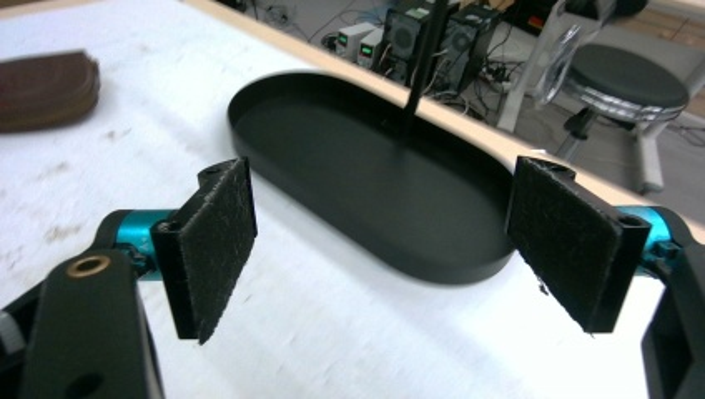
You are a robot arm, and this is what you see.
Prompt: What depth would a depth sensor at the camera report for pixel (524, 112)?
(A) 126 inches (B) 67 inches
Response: B

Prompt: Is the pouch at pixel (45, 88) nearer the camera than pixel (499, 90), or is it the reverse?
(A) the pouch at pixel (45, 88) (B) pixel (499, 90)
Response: A

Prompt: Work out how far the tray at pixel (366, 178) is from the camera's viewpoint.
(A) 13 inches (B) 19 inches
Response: A

